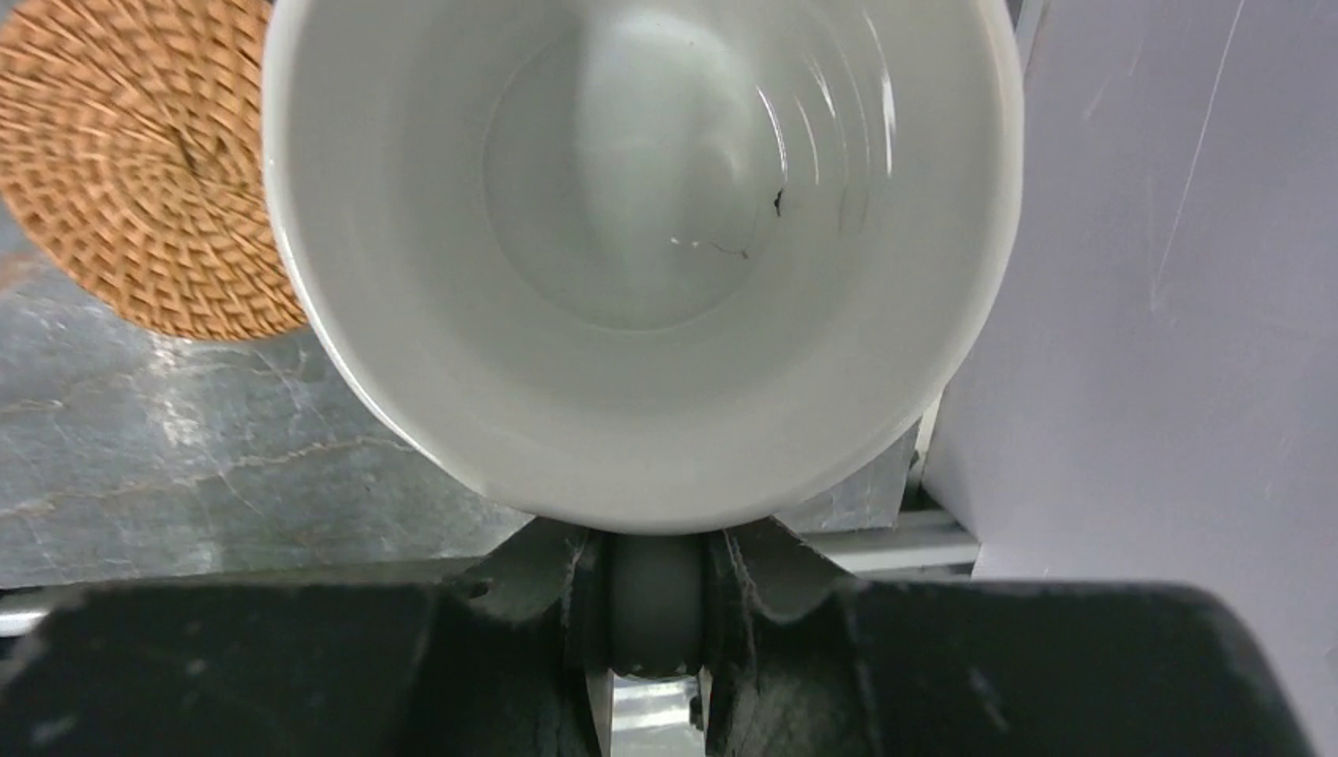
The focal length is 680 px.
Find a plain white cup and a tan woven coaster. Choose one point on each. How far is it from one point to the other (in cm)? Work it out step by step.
Plain white cup: at (661, 126), depth ≈ 13.4 cm
Tan woven coaster: at (127, 71), depth ≈ 17.5 cm
Gap in the image plane ≈ 14.2 cm
Depth gap = 17.5 - 13.4 = 4.1 cm
Total distance = sqrt(gap in the image plane^2 + depth gap^2) = sqrt(14.2^2 + 4.1^2) = 14.8 cm
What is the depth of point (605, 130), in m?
0.132
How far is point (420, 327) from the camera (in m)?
0.092
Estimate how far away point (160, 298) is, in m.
0.197
